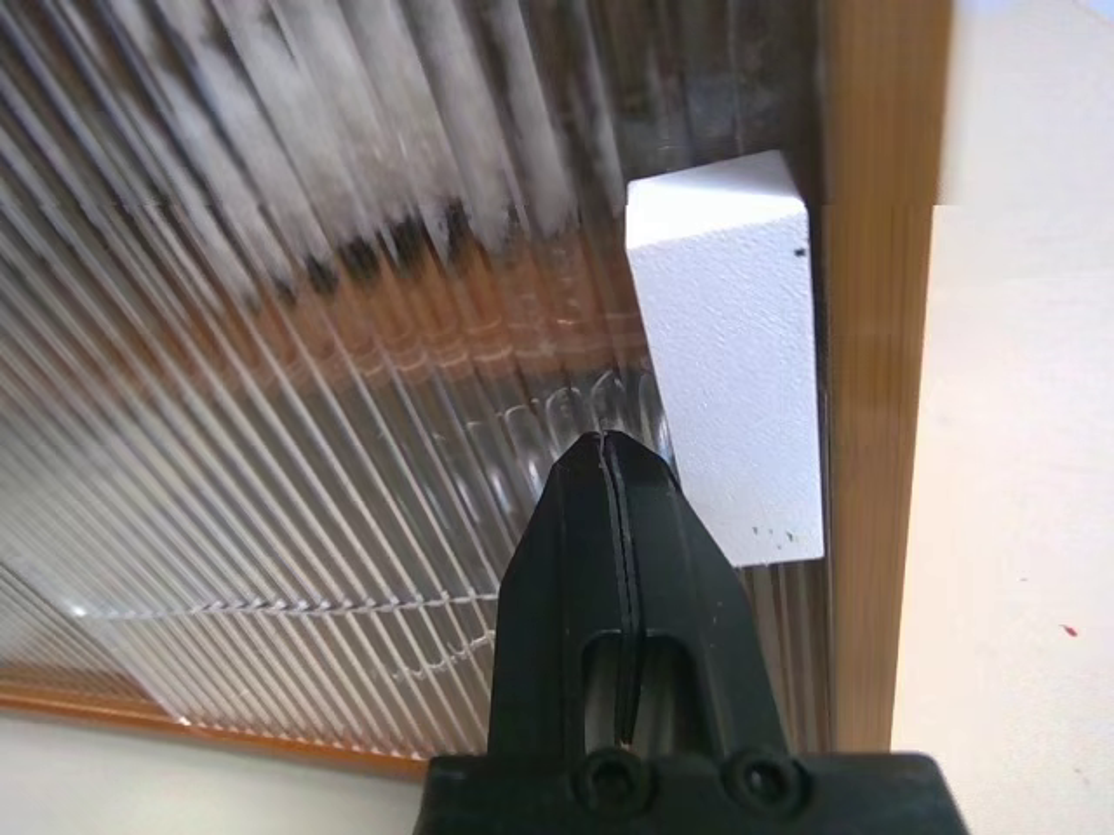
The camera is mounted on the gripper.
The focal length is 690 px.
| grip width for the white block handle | 2 centimetres. |
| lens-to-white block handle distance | 8 centimetres. |
